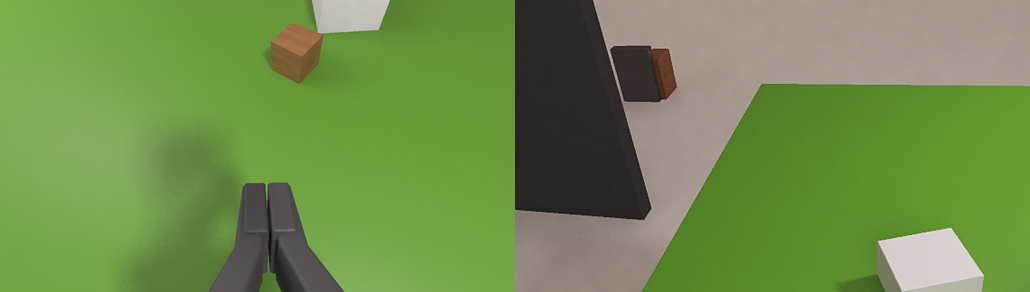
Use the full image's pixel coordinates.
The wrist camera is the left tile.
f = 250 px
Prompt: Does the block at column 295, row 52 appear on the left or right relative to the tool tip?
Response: right

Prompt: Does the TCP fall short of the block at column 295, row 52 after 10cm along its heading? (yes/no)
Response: yes

